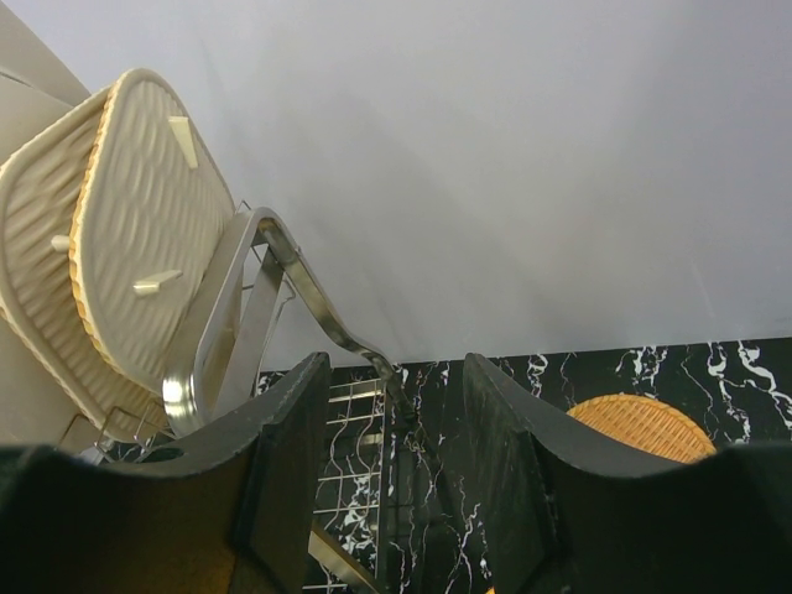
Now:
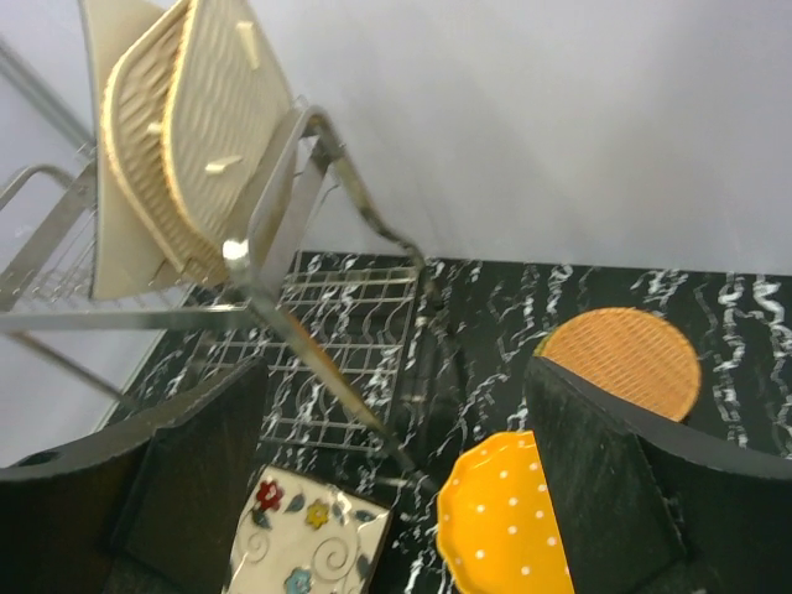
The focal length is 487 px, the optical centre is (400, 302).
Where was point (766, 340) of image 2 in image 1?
[771, 410]
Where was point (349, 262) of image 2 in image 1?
hidden
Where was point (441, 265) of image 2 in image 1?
[405, 371]
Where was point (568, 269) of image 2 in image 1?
[543, 359]
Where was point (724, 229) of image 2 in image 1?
[698, 299]
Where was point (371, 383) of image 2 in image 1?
[347, 522]
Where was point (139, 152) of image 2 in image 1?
[36, 275]
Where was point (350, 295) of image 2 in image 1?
hidden
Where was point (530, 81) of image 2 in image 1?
[488, 169]
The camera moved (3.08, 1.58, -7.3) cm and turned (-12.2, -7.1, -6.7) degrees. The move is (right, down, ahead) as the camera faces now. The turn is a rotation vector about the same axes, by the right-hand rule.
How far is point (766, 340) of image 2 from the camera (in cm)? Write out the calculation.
Same point in image 1: (771, 410)
Lens distortion: small
With the camera's turn undone = (771, 410) rotated by (12.2, 7.1, 6.7) degrees = (850, 359)
Parallax in x = 850 − 766 = 84 px
Pixels from centre = 850 − 400 = 450 px
Depth = (focal length × move right − pixels from centre × move ahead) / parallax = (487 × 3.08 − 450 × (-7.3)) / 84 = (1499.96 − (-3285)) / 84 = 4784.96 / 84 = 57.0 cm
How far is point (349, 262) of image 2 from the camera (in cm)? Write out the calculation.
Same point in image 1: hidden, so can't triangulate
Depth by eye ≈ 89.9 cm
